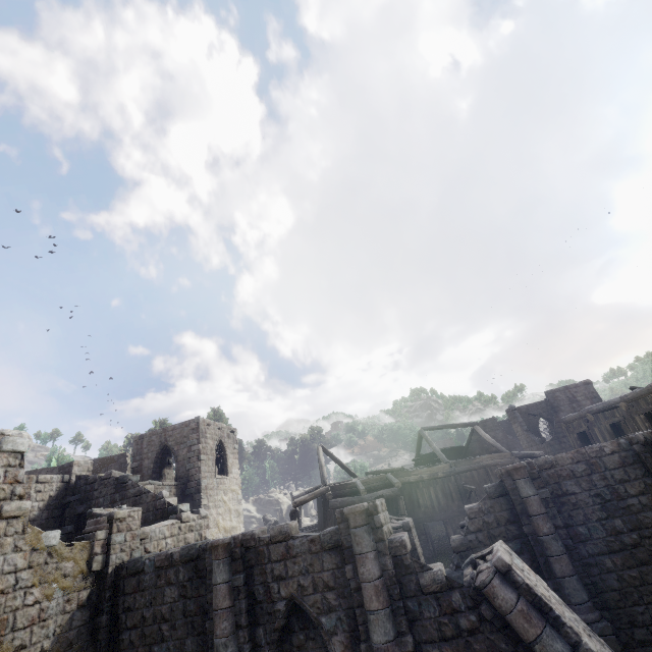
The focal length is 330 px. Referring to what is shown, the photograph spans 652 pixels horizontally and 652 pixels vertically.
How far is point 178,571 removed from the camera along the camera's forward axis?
10930mm

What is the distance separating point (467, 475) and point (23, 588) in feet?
77.6

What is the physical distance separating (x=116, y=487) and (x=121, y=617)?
31.6ft

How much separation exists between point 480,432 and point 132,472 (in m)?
28.4

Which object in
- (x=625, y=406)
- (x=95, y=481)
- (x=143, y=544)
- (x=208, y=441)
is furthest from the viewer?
(x=208, y=441)

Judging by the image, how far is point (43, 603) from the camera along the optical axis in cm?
982

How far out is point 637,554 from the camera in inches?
434

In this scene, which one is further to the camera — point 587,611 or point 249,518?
point 249,518

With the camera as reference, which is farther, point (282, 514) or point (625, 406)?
point (282, 514)

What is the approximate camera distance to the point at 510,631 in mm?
7703

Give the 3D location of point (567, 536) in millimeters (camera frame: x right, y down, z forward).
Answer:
(8622, 7497, 11617)

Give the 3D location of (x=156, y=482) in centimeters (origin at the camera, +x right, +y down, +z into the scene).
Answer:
(-1106, 1020, 2127)

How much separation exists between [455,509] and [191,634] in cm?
1810

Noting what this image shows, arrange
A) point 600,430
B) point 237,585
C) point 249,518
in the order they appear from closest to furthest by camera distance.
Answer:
1. point 237,585
2. point 600,430
3. point 249,518

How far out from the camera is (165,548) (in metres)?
14.2

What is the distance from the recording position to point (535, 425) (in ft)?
111

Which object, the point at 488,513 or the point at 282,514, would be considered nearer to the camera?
the point at 488,513

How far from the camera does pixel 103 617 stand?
10.8 metres

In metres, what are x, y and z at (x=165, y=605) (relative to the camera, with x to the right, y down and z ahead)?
(-5.23, 9.11, 10.62)

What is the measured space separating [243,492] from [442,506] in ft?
145

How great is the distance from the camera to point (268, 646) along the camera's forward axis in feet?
30.3

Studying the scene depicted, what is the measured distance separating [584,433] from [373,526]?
18602 millimetres

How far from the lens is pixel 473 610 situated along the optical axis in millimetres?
8133
